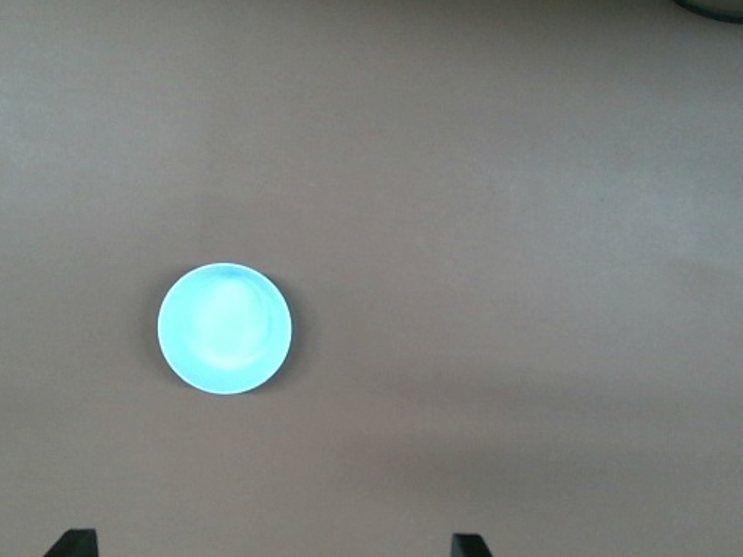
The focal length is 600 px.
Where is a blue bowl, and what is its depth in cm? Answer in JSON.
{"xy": [225, 328], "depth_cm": 57.1}
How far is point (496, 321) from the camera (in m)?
0.59
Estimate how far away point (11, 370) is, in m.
0.57
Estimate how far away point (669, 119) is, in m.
0.57
